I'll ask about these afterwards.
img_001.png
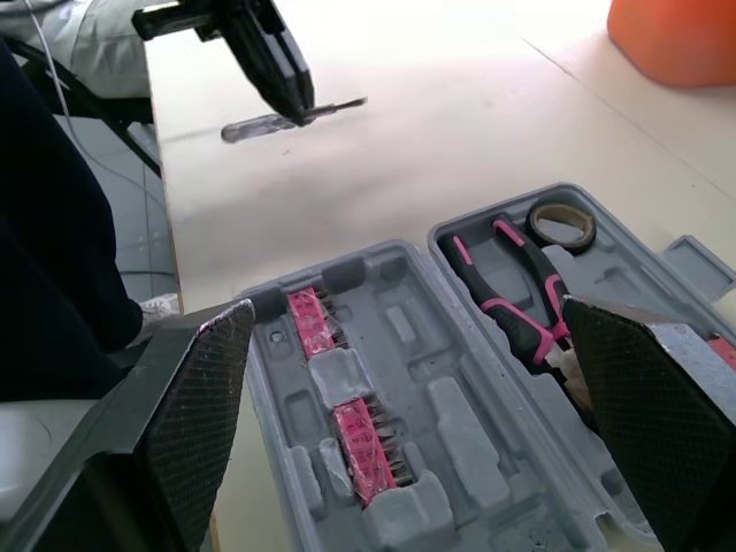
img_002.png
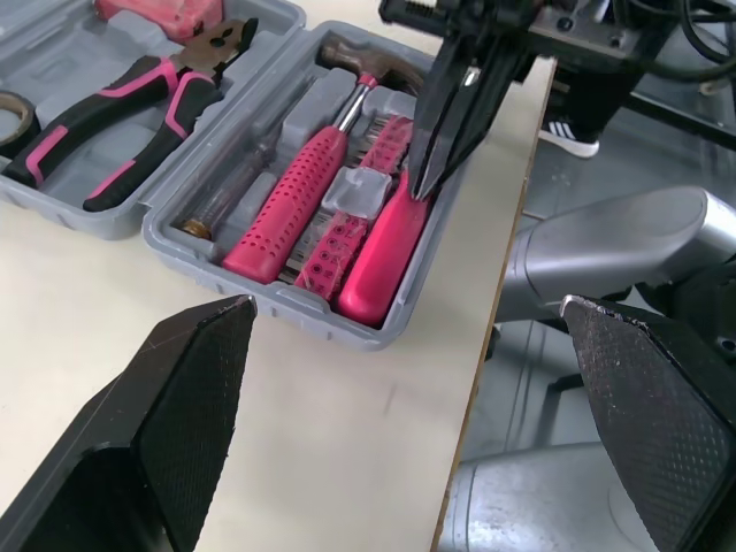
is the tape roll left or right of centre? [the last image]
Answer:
left
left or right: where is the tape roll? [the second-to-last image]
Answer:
right
